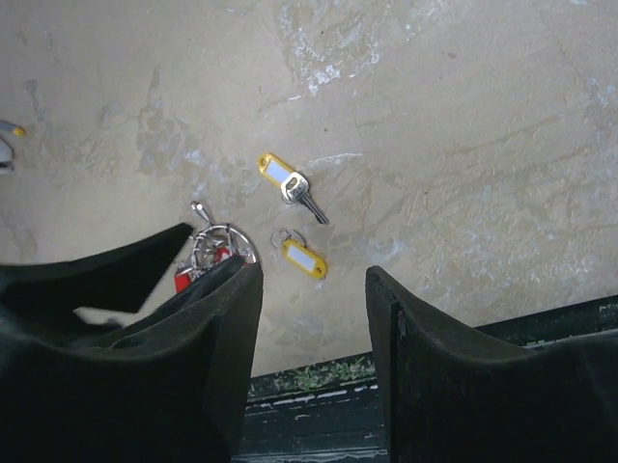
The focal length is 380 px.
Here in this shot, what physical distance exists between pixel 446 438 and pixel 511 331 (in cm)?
24.6

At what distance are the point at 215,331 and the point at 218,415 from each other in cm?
1.9

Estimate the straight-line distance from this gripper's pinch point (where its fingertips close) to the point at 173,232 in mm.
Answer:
159

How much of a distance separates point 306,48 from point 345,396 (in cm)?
31.2

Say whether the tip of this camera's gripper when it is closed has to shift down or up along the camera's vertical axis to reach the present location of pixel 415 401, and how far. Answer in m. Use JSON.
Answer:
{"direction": "down", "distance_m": 0.018}

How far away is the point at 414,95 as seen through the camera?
0.886ft

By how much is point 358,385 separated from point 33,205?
1.810 feet

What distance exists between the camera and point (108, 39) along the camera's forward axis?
409 millimetres

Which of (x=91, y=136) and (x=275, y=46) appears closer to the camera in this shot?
(x=275, y=46)

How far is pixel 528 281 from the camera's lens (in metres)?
0.262

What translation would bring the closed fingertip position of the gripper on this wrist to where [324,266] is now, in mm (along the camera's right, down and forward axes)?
(9, 11, 190)

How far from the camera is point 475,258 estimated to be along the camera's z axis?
27.6 cm

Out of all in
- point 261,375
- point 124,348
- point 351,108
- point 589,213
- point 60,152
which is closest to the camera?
point 124,348

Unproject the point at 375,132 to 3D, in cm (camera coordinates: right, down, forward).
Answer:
(4.6, -8.0, 29.0)

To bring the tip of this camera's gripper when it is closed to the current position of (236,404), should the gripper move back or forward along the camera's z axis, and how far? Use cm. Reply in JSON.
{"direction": "back", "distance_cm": 4.8}

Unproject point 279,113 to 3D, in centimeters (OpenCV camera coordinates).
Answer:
(-3.1, -10.6, 32.7)

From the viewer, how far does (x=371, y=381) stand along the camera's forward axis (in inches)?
13.68

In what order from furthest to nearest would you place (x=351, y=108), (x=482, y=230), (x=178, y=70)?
(x=178, y=70)
(x=351, y=108)
(x=482, y=230)

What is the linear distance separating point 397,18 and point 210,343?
26.6 cm

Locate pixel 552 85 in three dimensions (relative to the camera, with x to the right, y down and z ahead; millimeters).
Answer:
(145, -93, 230)

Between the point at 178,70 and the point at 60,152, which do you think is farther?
the point at 60,152

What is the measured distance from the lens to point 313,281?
35.1 centimetres

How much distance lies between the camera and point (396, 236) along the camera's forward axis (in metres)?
0.302

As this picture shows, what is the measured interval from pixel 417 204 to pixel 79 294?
23.6cm

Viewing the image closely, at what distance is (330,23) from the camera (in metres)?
0.287

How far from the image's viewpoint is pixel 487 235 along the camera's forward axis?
0.881 feet

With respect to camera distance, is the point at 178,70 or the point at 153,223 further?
the point at 153,223
